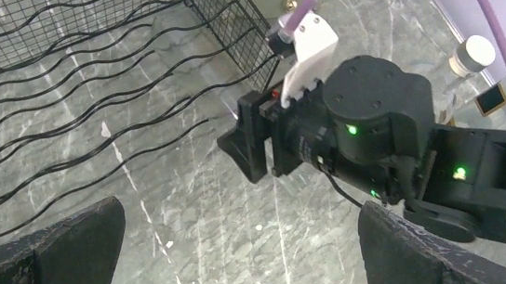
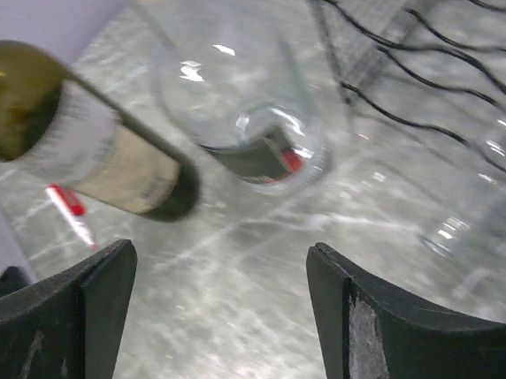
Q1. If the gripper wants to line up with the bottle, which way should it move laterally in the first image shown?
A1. Right

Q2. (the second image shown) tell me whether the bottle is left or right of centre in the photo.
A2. Left

